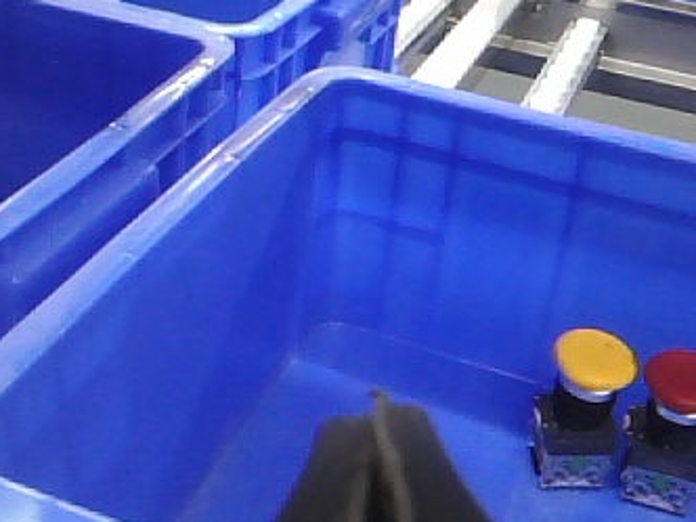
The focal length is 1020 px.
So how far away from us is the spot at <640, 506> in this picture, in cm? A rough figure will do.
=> 49 cm
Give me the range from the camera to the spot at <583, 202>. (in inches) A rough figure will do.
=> 19 in
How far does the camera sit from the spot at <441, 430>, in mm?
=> 523 mm
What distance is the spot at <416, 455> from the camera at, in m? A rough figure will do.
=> 0.10 m
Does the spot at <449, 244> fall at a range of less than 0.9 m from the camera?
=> yes
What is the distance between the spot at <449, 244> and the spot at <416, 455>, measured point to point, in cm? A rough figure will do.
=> 43 cm
